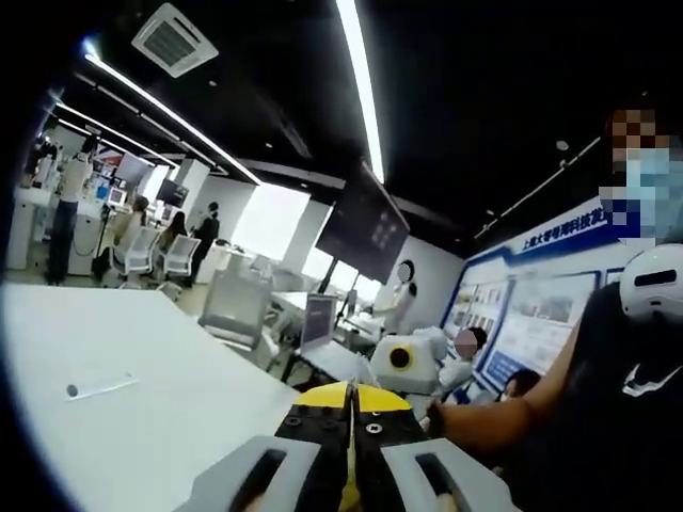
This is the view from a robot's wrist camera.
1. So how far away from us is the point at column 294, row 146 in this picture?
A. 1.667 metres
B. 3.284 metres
B.
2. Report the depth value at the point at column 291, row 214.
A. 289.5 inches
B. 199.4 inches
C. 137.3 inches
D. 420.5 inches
B.
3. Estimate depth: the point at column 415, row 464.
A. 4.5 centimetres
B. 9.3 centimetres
A.
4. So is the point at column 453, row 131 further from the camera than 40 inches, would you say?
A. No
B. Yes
B.
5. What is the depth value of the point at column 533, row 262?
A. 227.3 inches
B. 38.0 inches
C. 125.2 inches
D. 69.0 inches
D.
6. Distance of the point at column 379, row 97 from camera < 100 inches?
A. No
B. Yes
B.
